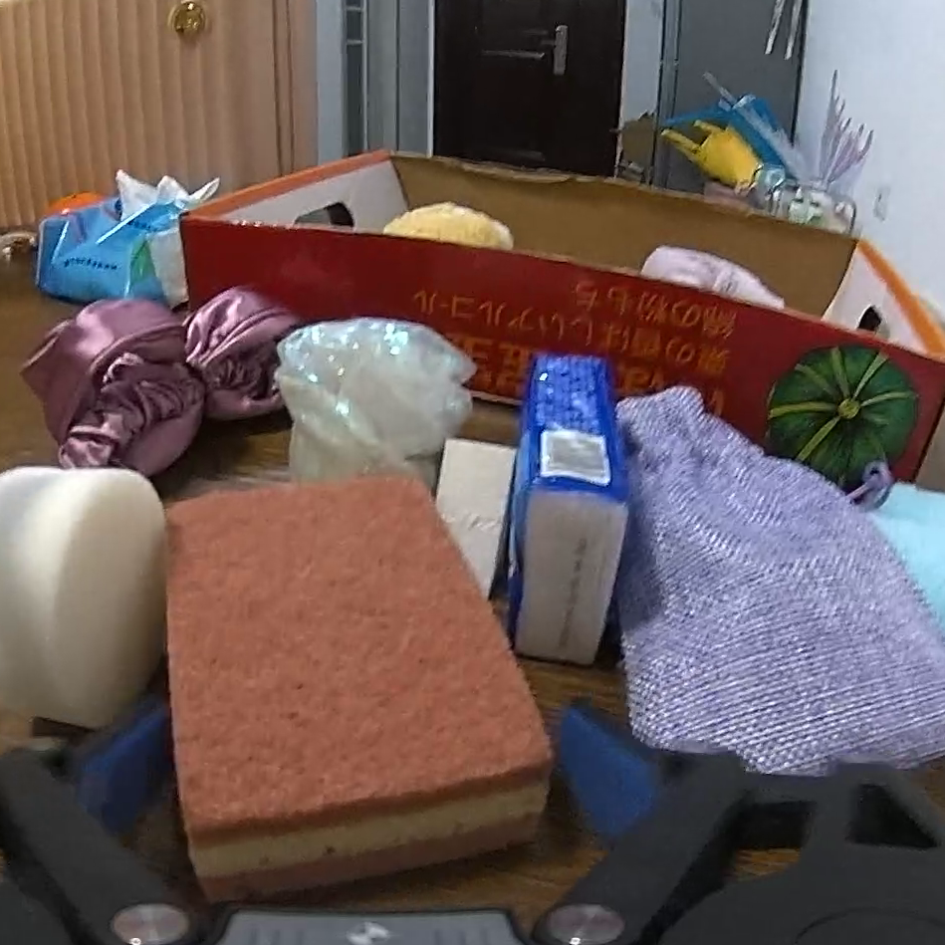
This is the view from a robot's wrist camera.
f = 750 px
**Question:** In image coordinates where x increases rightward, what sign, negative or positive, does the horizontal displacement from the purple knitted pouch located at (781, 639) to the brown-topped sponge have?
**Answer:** Negative

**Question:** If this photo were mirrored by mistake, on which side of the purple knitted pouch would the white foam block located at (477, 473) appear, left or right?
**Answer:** Right

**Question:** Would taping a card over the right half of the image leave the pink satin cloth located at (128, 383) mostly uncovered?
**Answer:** Yes

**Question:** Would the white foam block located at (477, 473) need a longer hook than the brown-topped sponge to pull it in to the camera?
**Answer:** Yes

